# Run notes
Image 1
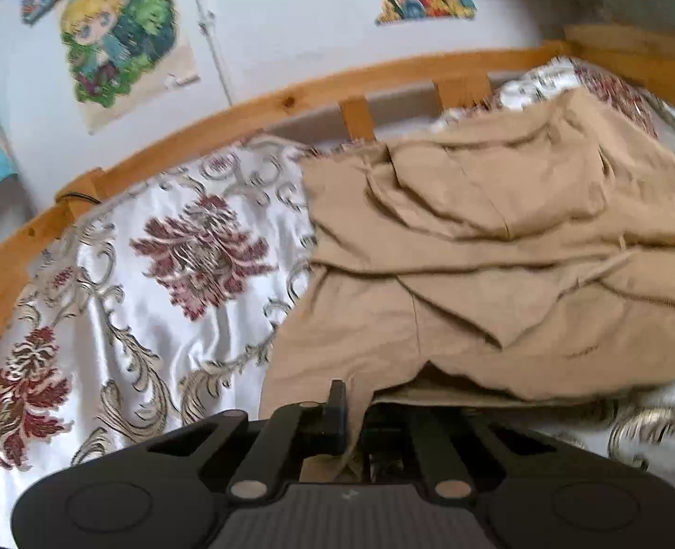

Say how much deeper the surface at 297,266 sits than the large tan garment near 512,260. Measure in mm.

84mm

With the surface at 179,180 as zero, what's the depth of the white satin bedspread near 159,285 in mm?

-126mm

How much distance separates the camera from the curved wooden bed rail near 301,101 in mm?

546mm

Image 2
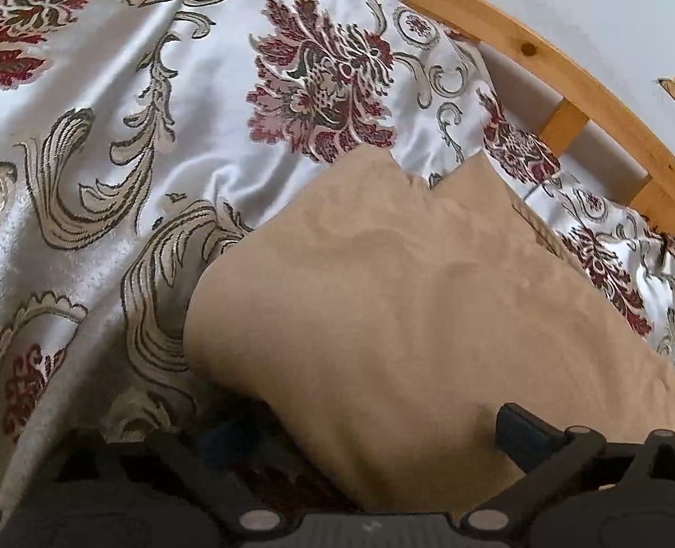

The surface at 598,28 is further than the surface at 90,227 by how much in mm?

264mm

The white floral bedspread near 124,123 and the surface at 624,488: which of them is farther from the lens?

The white floral bedspread near 124,123

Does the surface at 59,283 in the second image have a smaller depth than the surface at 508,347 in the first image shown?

Yes

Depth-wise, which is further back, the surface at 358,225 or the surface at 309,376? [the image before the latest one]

The surface at 358,225

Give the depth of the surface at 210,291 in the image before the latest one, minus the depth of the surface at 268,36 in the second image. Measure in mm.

99mm

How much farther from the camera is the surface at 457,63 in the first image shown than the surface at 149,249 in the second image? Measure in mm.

399mm

